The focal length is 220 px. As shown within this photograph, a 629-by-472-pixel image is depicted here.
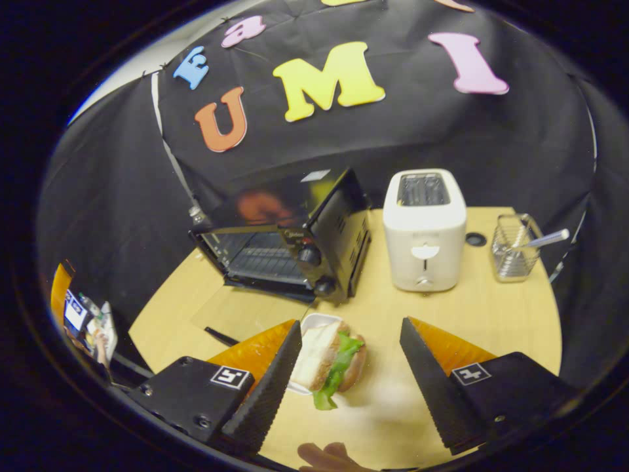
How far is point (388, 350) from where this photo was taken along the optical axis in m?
0.253

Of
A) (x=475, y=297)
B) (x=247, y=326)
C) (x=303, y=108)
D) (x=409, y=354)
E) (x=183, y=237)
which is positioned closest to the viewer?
(x=409, y=354)

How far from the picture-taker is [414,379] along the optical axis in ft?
0.638

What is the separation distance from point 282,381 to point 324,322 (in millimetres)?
238

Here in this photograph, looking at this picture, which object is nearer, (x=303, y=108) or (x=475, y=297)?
(x=475, y=297)

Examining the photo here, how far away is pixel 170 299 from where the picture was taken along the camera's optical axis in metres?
0.557

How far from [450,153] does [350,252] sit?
469 millimetres

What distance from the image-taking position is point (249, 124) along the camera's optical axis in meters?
0.683

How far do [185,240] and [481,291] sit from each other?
1.355 metres

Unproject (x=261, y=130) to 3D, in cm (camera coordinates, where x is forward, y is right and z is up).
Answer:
(68.8, -21.2, 44.7)

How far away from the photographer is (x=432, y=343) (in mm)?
88

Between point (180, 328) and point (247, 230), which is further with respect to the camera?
point (180, 328)

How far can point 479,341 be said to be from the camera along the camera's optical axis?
0.201m

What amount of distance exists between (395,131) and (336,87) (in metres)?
0.256

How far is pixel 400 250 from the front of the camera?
0.290 metres

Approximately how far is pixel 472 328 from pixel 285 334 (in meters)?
0.293

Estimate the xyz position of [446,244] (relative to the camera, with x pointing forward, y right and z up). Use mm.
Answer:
(247, 179, -13)

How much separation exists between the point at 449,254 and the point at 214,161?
93.4cm

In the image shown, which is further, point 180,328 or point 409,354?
point 180,328

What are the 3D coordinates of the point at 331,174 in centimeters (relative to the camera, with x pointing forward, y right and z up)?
(39.7, 3.2, 13.8)

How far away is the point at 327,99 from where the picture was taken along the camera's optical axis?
0.550 metres

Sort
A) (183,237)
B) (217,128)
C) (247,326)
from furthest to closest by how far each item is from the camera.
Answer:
(183,237), (217,128), (247,326)

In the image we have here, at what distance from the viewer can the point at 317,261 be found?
11.58 inches
